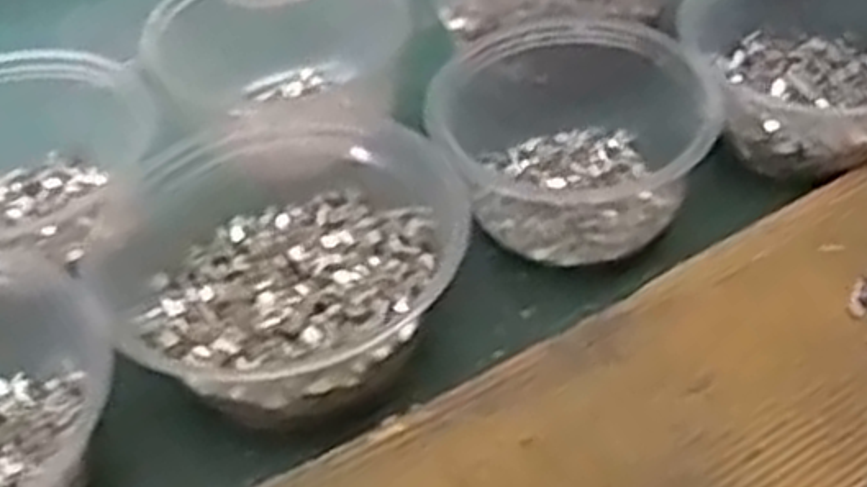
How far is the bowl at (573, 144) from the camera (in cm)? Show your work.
Edge pixels: (424, 123), (722, 123)
Physical size: about 12.4 cm
Size in pixels = 722 - 424 = 298 px
Focal length: about 1240 px
Depth = focal length * physical size / size in pixels = 1240 * 12.4 / 298 = 51.6 cm
